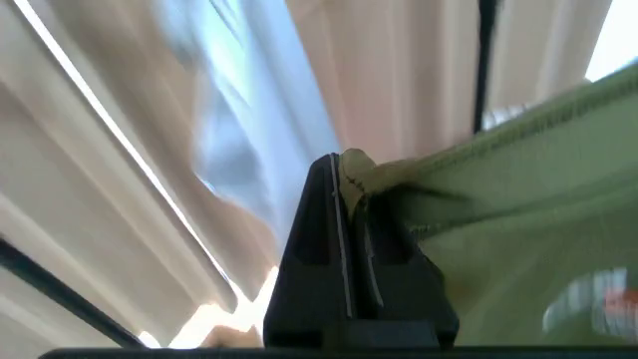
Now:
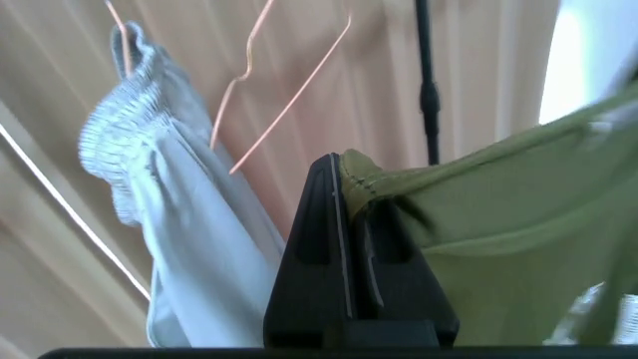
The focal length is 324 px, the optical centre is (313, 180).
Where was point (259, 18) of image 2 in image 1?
out of view
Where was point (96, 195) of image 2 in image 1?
[119, 86]
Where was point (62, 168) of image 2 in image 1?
[83, 49]
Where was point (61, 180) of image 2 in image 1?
[83, 64]
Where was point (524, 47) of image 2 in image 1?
out of view
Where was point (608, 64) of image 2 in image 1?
out of view
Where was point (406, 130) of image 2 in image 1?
[446, 48]
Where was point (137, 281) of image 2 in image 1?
[160, 184]
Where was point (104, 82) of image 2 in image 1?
out of view
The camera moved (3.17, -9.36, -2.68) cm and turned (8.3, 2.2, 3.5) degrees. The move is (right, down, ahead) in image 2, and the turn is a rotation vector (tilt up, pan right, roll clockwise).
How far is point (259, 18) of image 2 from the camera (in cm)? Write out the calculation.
In image 1: out of view, so can't triangulate
Depth by eye ≈ 60.7 cm
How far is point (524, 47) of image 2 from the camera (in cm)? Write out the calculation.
In image 1: out of view, so can't triangulate
Depth by eye ≈ 94.7 cm
